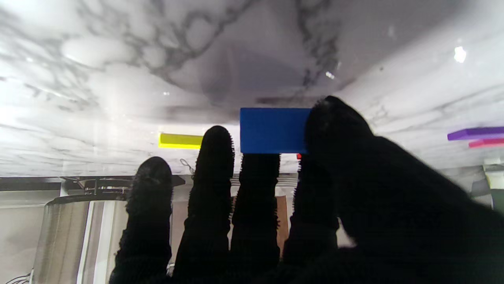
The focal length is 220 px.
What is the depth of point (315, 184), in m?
0.114
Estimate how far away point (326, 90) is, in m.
0.099
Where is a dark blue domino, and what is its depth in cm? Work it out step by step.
Pixel: (272, 130)
Edge pixels: (275, 108), (275, 154)
Apparent span = 154 - 108 = 46 px
Actual span ≈ 2.3 cm
Depth = focal length · actual span / apparent span = 220 · 2.3 / 46 = 11.0 cm
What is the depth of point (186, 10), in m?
0.050
